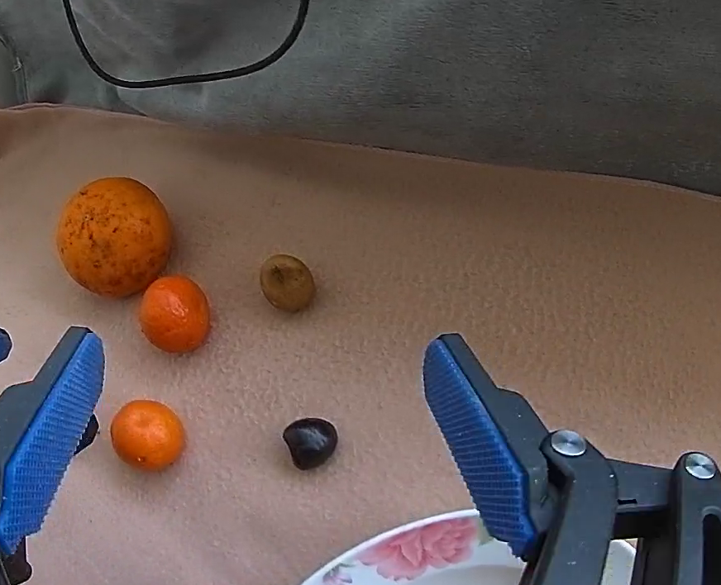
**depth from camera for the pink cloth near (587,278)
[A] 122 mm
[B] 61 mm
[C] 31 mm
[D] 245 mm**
[D]

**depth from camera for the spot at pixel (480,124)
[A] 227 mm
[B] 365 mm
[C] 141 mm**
[A]

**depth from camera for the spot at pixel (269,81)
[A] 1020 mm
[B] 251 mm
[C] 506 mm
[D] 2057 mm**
[B]

